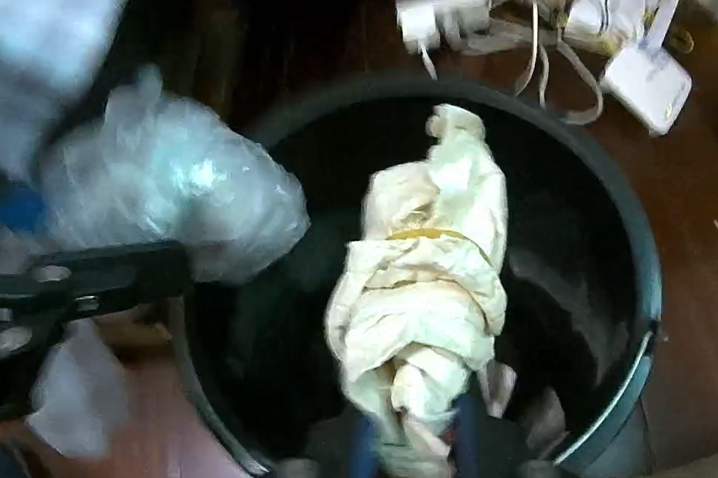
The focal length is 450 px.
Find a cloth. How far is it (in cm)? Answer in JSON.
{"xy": [417, 303], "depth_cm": 10.9}
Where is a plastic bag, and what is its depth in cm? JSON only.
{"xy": [95, 194], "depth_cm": 12.7}
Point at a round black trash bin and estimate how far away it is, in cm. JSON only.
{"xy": [581, 276], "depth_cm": 28.0}
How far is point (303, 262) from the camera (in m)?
0.335
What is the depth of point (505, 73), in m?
0.582
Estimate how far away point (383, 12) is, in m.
0.657
